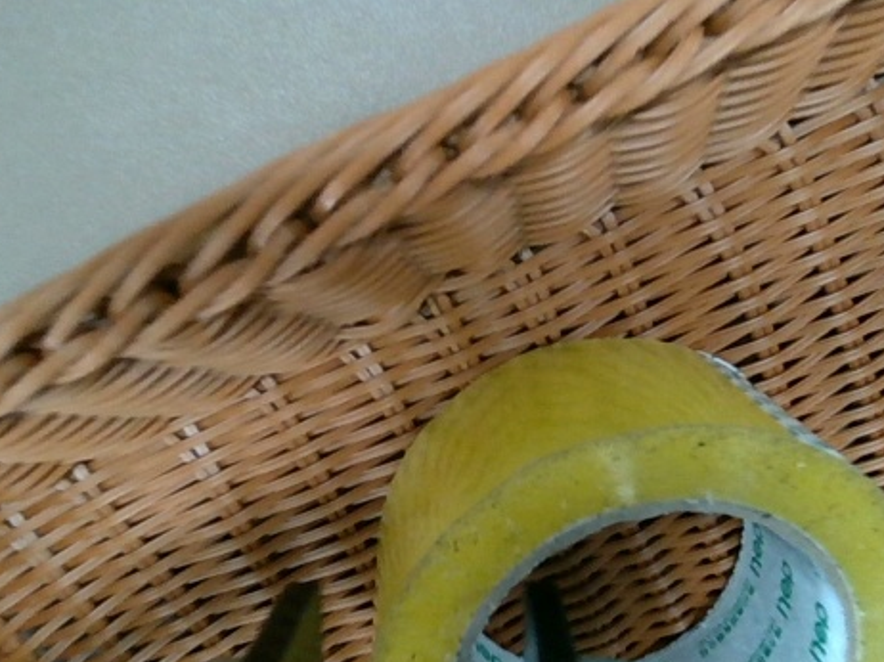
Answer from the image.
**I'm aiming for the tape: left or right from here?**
right

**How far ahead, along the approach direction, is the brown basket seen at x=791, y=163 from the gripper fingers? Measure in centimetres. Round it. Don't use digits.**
one centimetre

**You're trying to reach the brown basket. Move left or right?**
right

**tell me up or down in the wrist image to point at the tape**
up

